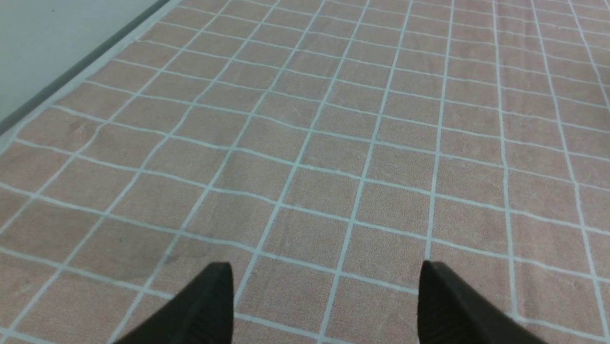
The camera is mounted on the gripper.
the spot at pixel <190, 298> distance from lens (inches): 4
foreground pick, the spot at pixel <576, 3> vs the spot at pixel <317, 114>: spot at pixel <317, 114>
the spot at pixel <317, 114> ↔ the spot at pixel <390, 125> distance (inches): 2
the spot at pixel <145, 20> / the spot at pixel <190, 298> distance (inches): 17
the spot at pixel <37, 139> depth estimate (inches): 12
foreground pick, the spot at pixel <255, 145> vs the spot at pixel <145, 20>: spot at pixel <255, 145>
